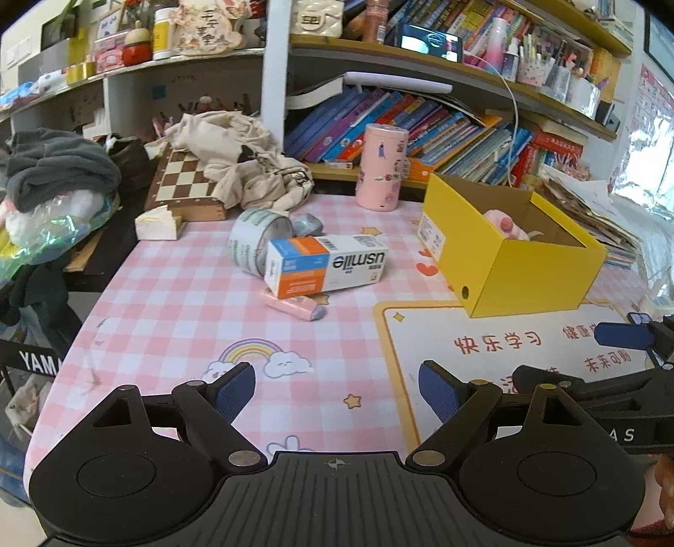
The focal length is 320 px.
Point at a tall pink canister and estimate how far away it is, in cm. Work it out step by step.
Location: (381, 166)
Edge pixels: (360, 164), (403, 171)
Size in the image = sqrt((403 - 360)^2 + (171 - 164)^2) = 44 px
True size ≈ 8.2 cm
Depth = focal length * true size / size in the image = 320 * 8.2 / 44 = 59.6 cm
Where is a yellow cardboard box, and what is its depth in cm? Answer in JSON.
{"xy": [527, 269], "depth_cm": 34.2}
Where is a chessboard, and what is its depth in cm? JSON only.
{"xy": [185, 181], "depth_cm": 48.9}
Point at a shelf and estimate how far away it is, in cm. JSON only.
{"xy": [442, 131], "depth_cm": 65.5}
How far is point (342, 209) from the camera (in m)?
0.591
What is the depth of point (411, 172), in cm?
66.5
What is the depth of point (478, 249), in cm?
35.8
